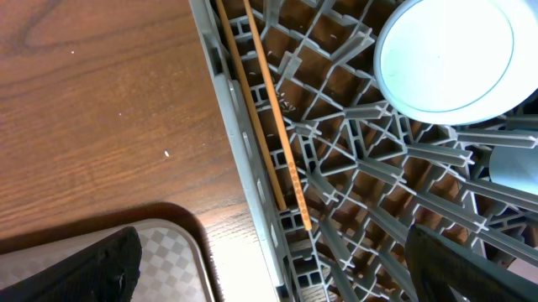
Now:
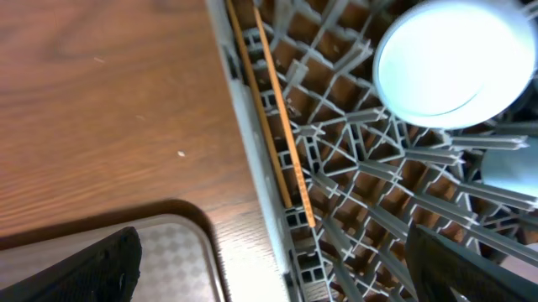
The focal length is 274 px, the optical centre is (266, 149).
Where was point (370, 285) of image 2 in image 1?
[369, 289]
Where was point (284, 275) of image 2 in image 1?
[278, 287]
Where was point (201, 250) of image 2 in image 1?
[191, 255]
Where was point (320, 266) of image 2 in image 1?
[317, 270]
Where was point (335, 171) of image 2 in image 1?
[333, 170]
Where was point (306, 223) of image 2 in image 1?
[302, 226]
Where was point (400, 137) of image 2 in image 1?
[402, 133]
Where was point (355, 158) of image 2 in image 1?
[354, 156]
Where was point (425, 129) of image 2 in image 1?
[429, 125]
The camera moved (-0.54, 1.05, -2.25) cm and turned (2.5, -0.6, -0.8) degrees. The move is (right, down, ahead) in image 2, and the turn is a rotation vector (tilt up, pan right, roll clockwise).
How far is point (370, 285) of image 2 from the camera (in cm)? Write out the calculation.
Same point in image 1: (369, 289)
Lens distortion: small
With the camera's turn undone = (369, 289) rotated by (-2.5, 0.6, 0.8) degrees = (373, 307)
Disparity in y = 307 - 285 = 22 px
Pixels from centre = 307 - 149 = 158 px
Depth = (focal length * move down - pixels from centre * move ahead) / disparity = (274 * 1.05 - 158 * (-2.25)) / 22 = (287.7 - (-355.5)) / 22 = 643.2 / 22 = 29.2 cm
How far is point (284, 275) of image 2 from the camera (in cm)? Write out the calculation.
Same point in image 1: (278, 287)
Lens distortion: small
With the camera's turn undone = (278, 287) rotated by (-2.5, 0.6, 0.8) degrees = (279, 303)
Disparity in y = 303 - 275 = 28 px
Pixels from centre = 303 - 149 = 154 px
Depth = (focal length * move down - pixels from centre * move ahead) / disparity = (274 * 1.05 - 154 * (-2.25)) / 28 = (287.7 - (-346.5)) / 28 = 634.2 / 28 = 22.7 cm
